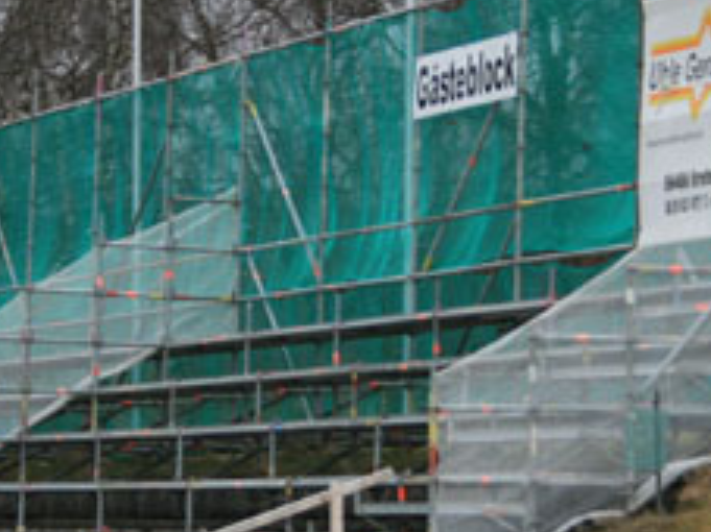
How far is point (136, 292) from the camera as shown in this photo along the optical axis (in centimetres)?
3367

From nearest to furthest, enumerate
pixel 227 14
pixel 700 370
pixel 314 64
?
pixel 700 370
pixel 314 64
pixel 227 14

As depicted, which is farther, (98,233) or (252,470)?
(98,233)

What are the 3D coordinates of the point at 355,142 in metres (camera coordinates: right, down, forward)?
(0.00, -1.62, 31.52)

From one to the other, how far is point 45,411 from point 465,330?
7344 mm

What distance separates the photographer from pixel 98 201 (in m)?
36.5

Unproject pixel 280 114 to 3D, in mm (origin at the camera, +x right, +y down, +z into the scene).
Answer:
(-1033, -2084, 33037)

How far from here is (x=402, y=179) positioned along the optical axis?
1208 inches

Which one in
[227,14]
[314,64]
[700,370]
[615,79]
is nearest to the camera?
[700,370]

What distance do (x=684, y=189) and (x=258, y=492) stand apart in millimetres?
5511

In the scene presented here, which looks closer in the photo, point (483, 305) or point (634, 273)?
point (634, 273)

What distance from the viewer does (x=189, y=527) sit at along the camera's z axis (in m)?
26.1

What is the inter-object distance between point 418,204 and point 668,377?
25.9 ft

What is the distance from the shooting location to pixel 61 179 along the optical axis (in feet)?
124

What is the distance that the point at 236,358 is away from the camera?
3267 centimetres

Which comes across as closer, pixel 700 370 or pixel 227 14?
pixel 700 370

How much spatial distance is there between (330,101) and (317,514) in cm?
900

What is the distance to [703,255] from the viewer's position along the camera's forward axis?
2391 cm

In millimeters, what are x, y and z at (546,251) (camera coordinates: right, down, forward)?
(2196, -161, 27792)

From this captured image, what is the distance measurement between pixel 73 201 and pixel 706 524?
1832 cm

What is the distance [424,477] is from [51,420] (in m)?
12.3

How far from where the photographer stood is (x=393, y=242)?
30.6 m

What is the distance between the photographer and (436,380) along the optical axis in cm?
2198
